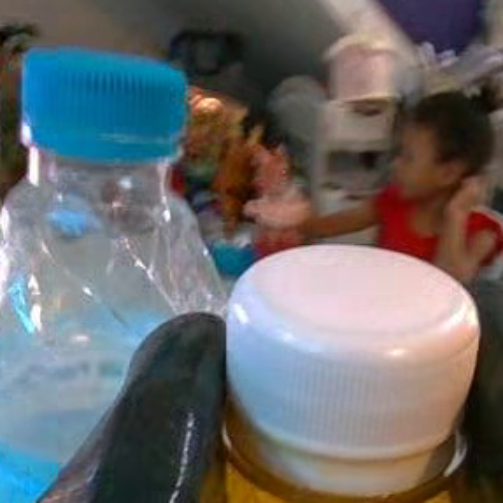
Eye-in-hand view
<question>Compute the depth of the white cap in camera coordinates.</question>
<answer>around 71 mm</answer>
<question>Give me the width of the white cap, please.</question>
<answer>around 27 mm</answer>
